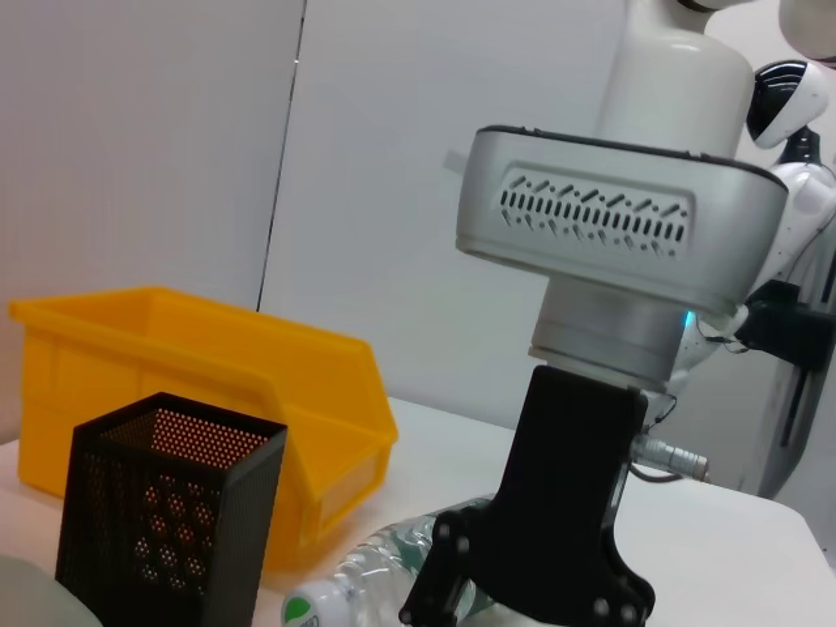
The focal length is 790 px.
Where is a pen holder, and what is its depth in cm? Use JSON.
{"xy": [173, 480], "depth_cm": 33.3}
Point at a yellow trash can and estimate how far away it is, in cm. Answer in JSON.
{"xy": [102, 352], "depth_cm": 47.1}
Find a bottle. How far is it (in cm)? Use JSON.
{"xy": [367, 591], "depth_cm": 38.9}
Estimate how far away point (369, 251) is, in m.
0.874
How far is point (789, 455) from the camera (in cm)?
191.8
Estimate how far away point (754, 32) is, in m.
2.375
